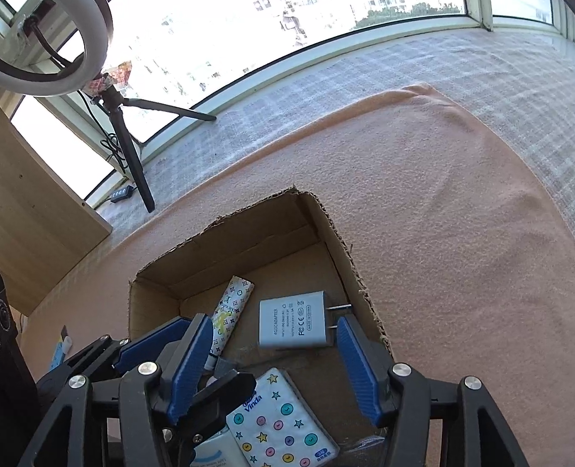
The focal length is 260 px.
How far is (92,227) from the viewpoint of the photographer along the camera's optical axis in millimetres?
354

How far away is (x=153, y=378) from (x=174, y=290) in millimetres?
171

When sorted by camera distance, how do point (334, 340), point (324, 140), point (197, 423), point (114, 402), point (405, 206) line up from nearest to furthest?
point (114, 402) < point (197, 423) < point (334, 340) < point (405, 206) < point (324, 140)

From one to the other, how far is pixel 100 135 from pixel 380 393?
505 mm

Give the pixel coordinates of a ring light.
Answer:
(36,31)

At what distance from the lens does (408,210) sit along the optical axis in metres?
0.20

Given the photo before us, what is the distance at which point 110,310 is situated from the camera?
0.917 ft

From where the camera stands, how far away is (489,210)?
16.7cm

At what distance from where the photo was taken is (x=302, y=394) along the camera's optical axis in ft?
0.51

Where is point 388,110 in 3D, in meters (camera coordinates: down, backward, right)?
(-0.148, -0.264, 0.121)

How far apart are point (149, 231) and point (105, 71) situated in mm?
245

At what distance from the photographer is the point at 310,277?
19.6 centimetres

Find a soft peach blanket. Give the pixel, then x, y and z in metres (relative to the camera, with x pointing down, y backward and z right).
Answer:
(459, 255), at (0.014, -0.165, 0.132)

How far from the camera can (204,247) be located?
0.621 feet

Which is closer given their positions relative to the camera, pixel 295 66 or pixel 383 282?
pixel 383 282

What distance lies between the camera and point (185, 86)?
1.296 feet

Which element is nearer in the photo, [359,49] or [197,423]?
[197,423]

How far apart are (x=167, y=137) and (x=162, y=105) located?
10.6 centimetres

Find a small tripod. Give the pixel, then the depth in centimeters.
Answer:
(127, 139), 29.4 centimeters

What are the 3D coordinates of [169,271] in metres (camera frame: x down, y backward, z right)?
(0.031, -0.200, -0.100)
